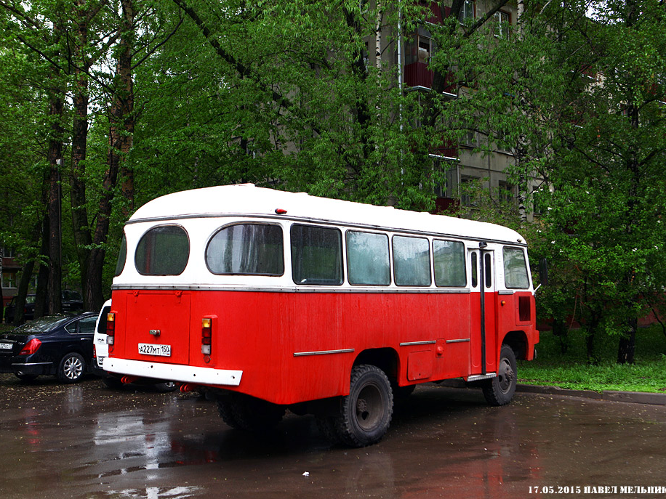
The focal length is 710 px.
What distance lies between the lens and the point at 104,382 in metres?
15.5

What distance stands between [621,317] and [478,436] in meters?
8.83

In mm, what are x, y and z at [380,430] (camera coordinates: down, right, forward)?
(2305, 606, 9085)

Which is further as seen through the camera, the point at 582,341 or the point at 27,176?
the point at 27,176

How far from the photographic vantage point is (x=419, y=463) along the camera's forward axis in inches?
315

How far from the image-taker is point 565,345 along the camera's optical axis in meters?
21.2

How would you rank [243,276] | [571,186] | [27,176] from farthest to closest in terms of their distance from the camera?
[27,176] > [571,186] > [243,276]

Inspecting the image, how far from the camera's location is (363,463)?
7.99m

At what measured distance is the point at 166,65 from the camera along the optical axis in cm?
2356

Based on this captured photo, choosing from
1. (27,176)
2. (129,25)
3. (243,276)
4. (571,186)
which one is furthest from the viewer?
(27,176)

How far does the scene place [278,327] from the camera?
7810 millimetres

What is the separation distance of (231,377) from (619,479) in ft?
13.3

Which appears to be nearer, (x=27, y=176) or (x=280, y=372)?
(x=280, y=372)

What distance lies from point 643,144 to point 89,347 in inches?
565

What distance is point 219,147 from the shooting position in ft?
72.9

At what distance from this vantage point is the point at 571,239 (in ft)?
54.3

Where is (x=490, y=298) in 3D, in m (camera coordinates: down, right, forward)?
(0.82, 2.62, 11.92)

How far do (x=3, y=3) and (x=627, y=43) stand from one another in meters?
18.3

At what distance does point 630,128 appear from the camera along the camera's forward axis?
704 inches

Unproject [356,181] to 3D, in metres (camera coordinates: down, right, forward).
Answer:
(-1.81, 0.62, 18.84)

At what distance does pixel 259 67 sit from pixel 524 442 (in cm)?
1412

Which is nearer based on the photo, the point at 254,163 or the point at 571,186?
the point at 571,186

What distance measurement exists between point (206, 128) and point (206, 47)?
249cm
